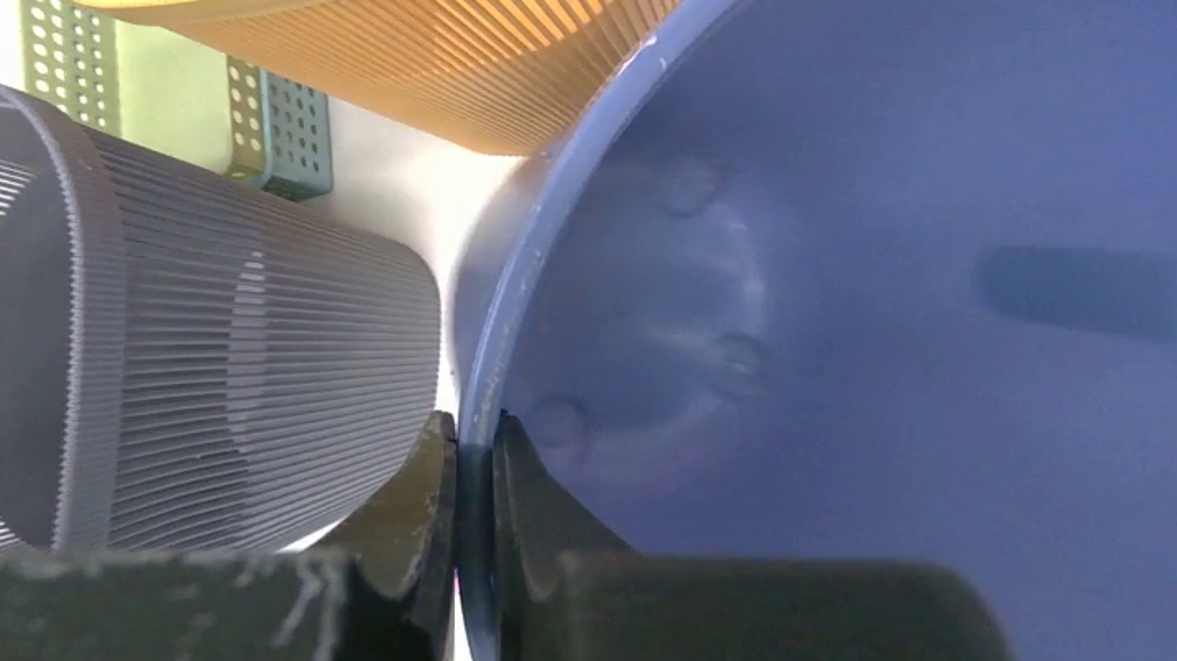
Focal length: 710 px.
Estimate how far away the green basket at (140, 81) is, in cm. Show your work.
Actual size ≈ 26.9 cm
Opposite edges: (21, 26), (331, 166)
Apparent size = √((331 - 21)² + (166 - 26)²) = 340 px
Depth = focal length · actual size / apparent size = 710 · 26.9 / 340 = 56.2 cm
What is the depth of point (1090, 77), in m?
0.144
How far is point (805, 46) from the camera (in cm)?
14.2
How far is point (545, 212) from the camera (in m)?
0.105
